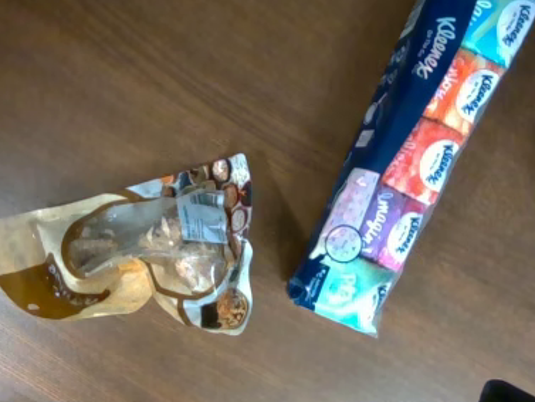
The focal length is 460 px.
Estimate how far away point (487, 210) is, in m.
0.386
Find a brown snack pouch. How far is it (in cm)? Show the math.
Pixel: (135, 245)
Endpoints: (17, 304), (247, 241)
Span in the image = sqrt((247 - 17)^2 + (304 - 241)^2) = 238 px
Physical span ≈ 17.6 cm
Depth = focal length * physical span / span in the image = 460 * 17.6 / 238 = 34.0 cm
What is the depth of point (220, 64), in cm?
37.2
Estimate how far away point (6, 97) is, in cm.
37.7
